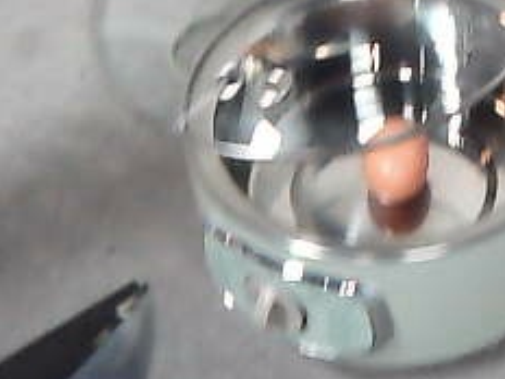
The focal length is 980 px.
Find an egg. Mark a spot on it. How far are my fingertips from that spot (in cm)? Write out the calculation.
Where the fingertips would meet: at (393, 306), depth ≈ 13.4 cm
Egg: at (399, 162), depth ≈ 58.1 cm
Forward = object depth - fingertip depth = 58.1 - 13.4 = 44.7 cm
Right of the fingertips ≈ 0.3 cm
Down from the fingertips ≈ 0.1 cm
Straight-line distance = sqrt(forward^2 + right^2 + down^2) = sqrt(44.7^2 + 0.3^2 + 0.1^2) = 44.7 cm
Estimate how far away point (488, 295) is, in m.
0.53
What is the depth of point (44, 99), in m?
0.76
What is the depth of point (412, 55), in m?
0.62
